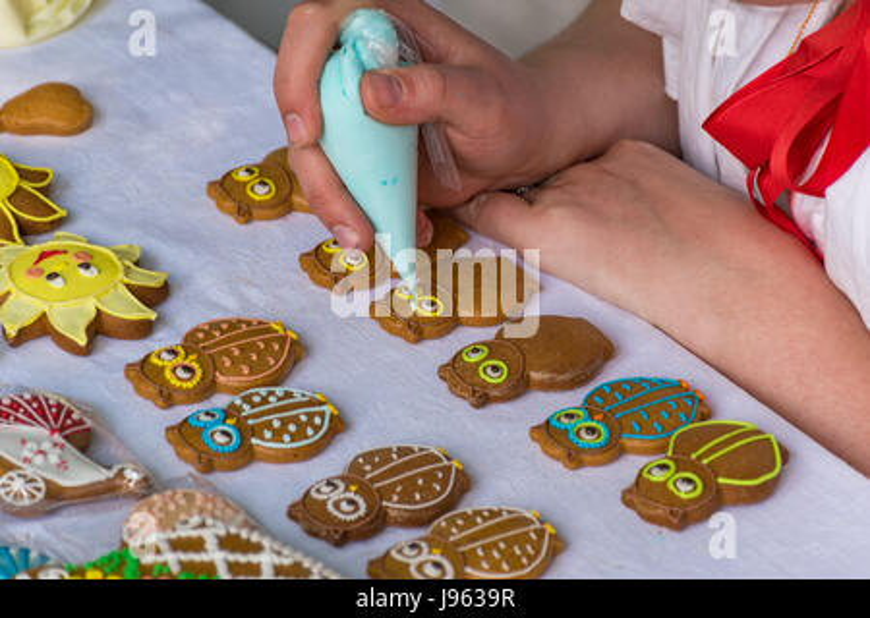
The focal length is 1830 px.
lens-to-gingerbread cookie at (474, 547) distance: 66.2 cm
distance the gingerbread cookie at (474, 547) to the cookie with orange icing at (217, 362): 14.7 cm
measured depth of the cookie with orange icing at (217, 362): 74.5 cm
distance the spot at (234, 269) to the piping bag at (374, 140): 9.7 cm
viewer distance to the piping bag: 76.7 cm
the spot at (414, 290) distance to camera: 79.2 cm
